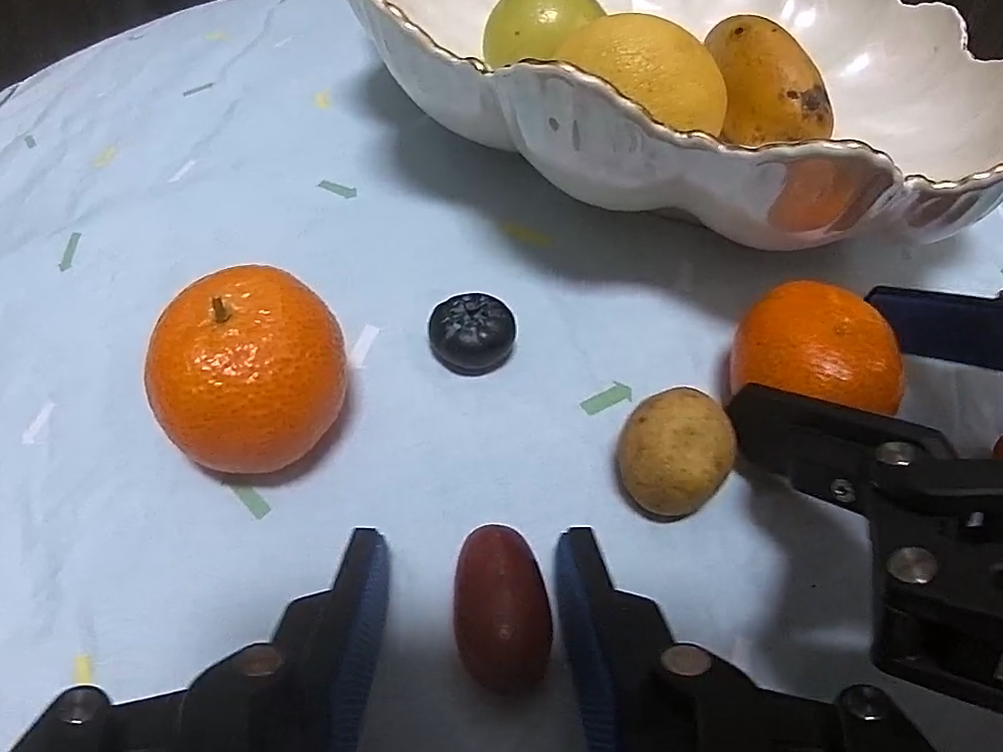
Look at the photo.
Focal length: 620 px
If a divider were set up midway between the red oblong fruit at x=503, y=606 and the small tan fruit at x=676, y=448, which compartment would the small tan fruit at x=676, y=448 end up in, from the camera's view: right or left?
Right
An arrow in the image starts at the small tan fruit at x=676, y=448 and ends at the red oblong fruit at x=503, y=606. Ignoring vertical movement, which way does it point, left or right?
Left
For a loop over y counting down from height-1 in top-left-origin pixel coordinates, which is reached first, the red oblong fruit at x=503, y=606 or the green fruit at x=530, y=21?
The red oblong fruit
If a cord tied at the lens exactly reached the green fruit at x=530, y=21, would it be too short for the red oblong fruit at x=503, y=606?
No
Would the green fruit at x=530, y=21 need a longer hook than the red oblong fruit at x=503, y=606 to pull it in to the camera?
Yes
